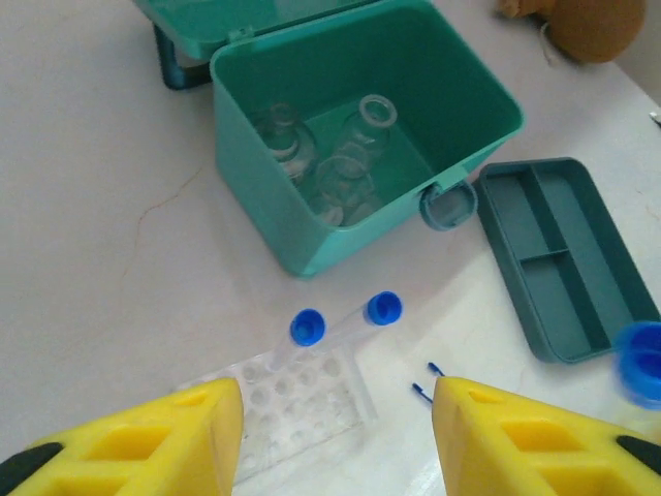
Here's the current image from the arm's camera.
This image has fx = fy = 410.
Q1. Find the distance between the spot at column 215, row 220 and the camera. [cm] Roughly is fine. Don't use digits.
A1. thirty-six centimetres

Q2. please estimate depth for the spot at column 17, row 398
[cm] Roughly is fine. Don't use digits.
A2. twenty-eight centimetres

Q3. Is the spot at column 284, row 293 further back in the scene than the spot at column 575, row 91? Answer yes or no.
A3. no

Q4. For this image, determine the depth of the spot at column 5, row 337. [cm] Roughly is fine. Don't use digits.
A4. twenty-nine centimetres

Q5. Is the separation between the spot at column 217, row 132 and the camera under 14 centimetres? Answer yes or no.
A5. no

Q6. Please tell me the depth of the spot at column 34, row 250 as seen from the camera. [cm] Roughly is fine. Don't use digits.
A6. thirty-one centimetres

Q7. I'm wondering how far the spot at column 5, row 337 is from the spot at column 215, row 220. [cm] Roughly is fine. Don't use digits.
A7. seventeen centimetres

